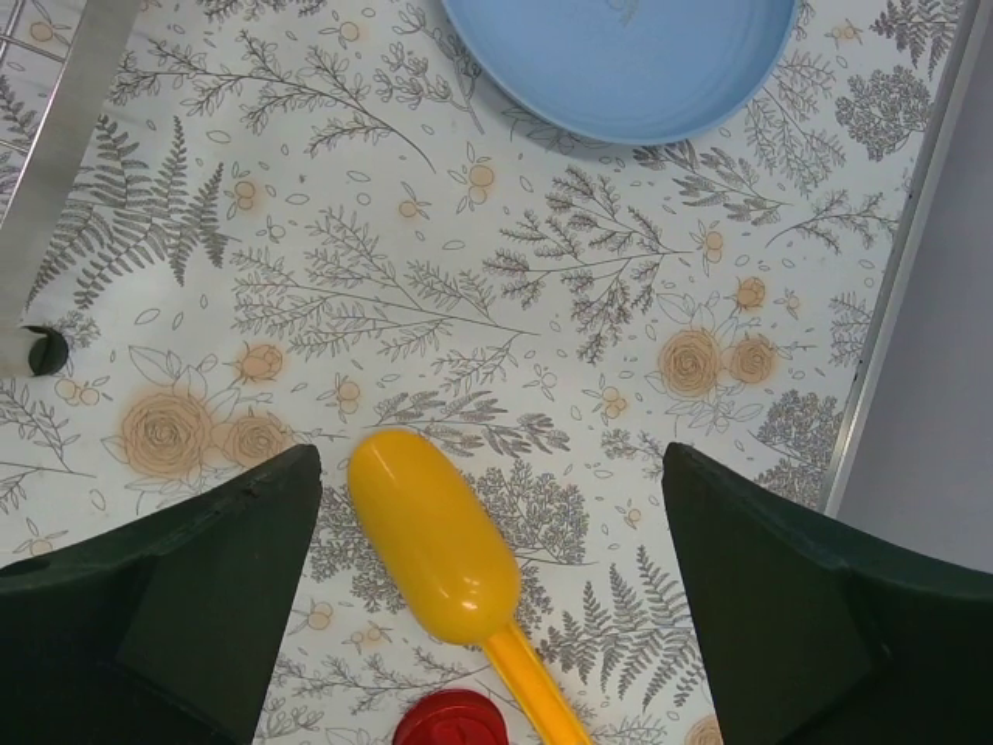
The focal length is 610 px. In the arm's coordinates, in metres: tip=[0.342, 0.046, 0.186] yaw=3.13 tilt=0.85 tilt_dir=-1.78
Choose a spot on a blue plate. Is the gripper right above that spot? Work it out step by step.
Blue plate: at (615, 70)
Where the gripper would land: (424, 401)
Error right in the image ≈ 0.101 m
Error up in the image ≈ 0.176 m
Image right, in the arm's axes = (cos(yaw), sin(yaw)) = (cos(3.13), sin(3.13)) = (-1.000, 0.012)
Image up, in the arm's axes = (-sin(yaw), cos(yaw)) = (-0.012, -1.000)
Move = error right · image right + error up · image up = 0.101 · (-1.000, 0.012) + 0.176 · (-0.012, -1.000) = (-0.103, -0.175) m
Goal = tip + move = (0.342, 0.046) + (-0.103, -0.175) = (0.239, -0.129) m
Length of the move = √((-0.103)² + (-0.175)²) = 0.203 m
Lined up (within 0.02 m)? 0.203 ≥ 0.02, so no
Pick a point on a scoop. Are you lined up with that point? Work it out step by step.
Scoop: at (439, 544)
Where the gripper would land: (424, 401)
Error right in the image ≈ 0.004 m
Error up in the image ≈ -0.066 m
Image right, in the arm's axes = (cos(yaw), sin(yaw)) = (cos(3.13), sin(3.13)) = (-1.000, 0.012)
Image up, in the arm's axes = (-sin(yaw), cos(yaw)) = (-0.012, -1.000)
Move = error right · image right + error up · image up = 0.004 · (-1.000, 0.012) + (-0.066) · (-0.012, -1.000) = (-0.003, 0.066) m
Goal = tip + move = (0.342, 0.046) + (-0.003, 0.066) = (0.339, 0.112) m
Length of the move = √((-0.003)² + 0.066²) = 0.066 m
Lined up (within 0.02 m)? 0.066 ≥ 0.02, so no
